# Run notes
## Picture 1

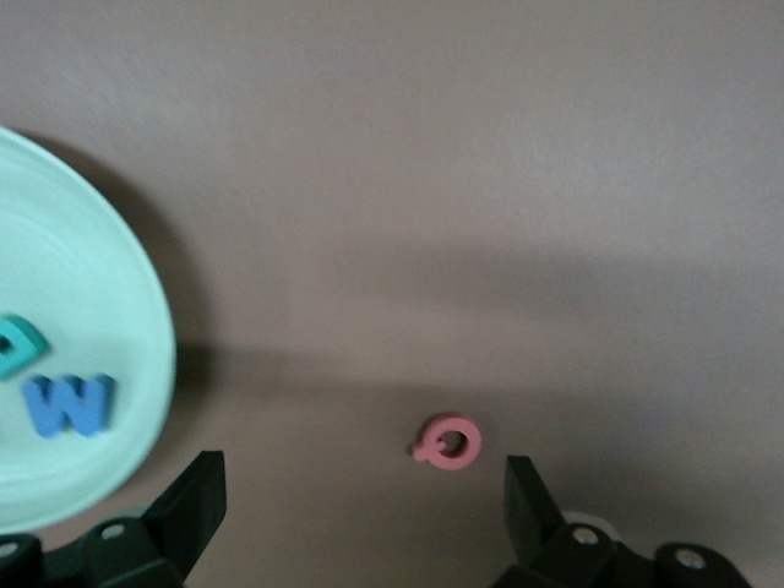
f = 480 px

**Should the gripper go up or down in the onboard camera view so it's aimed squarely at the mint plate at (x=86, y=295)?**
up

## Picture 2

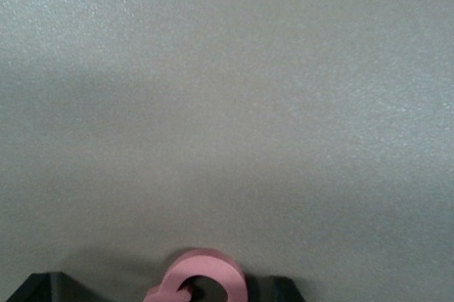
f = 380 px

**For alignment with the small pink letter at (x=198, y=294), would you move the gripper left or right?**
right

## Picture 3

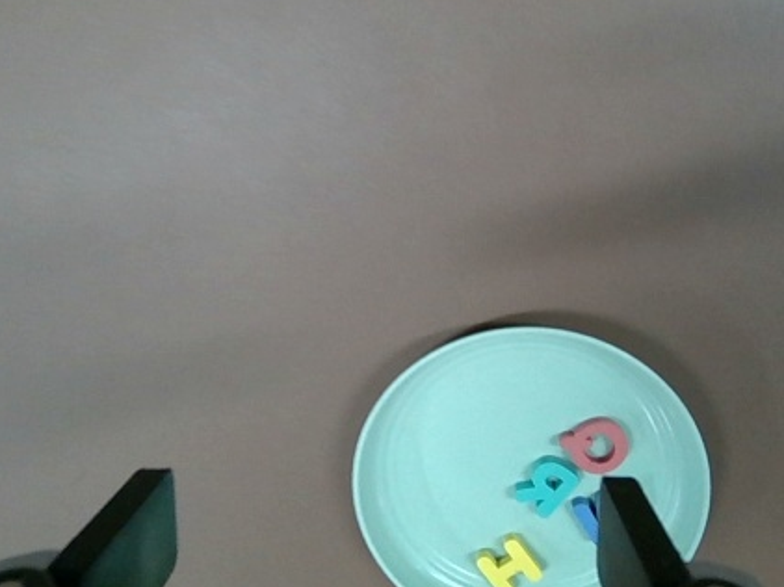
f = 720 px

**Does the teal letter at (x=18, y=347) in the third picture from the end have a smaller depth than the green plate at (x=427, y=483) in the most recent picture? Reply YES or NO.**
YES

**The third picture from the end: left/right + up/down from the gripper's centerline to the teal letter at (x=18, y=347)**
left by 6.7 inches, up by 1.3 inches

